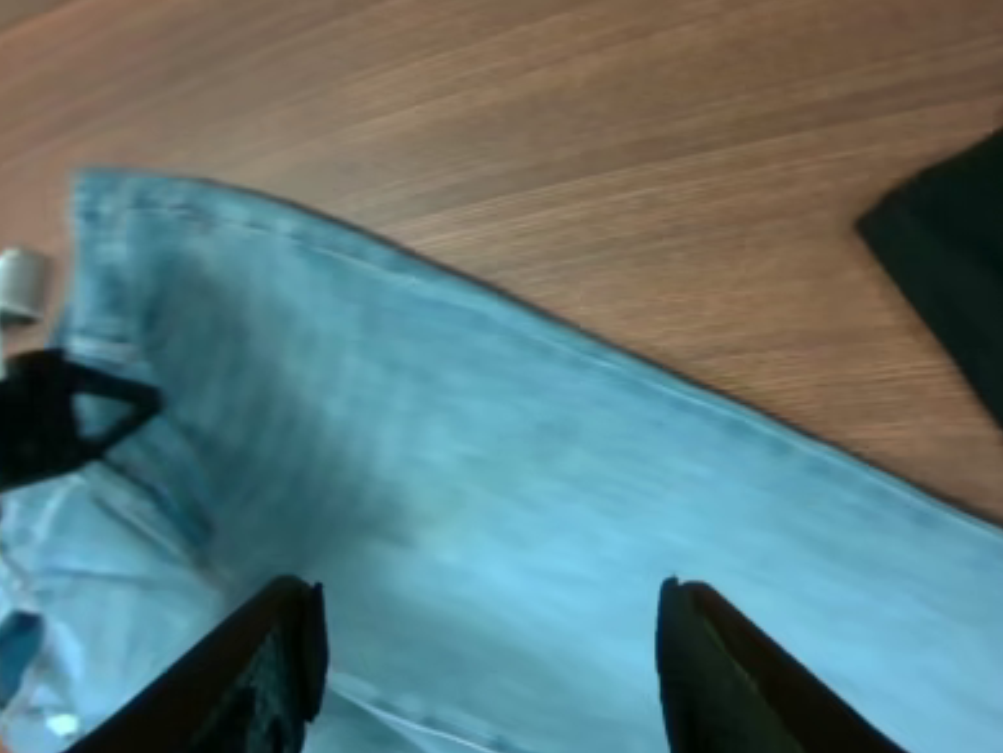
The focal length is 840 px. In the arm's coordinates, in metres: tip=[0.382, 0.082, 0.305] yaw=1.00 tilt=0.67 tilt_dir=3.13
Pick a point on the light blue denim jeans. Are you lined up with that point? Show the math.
Light blue denim jeans: at (408, 449)
Spot straight below the gripper: (757, 465)
Gap right in the image ≈ -0.183 m
Gap up in the image ≈ 0.002 m
Image right, in the arm's axes = (cos(yaw), sin(yaw)) = (cos(1.00), sin(1.00)) = (0.540, 0.841)
Image up, in the arm's axes = (-sin(yaw), cos(yaw)) = (-0.841, 0.540)
Move = gap right × image right + gap up × image up = -0.183 × (0.540, 0.841) + 0.002 × (-0.841, 0.540) = (-0.101, -0.153) m
Goal = tip + move = (0.382, 0.082) + (-0.101, -0.153) = (0.281, -0.071) m
Length of the move = √((-0.101)² + (-0.153)²) = 0.183 m
Lined up (within 0.02 m)? 0.183 ≥ 0.02, so no
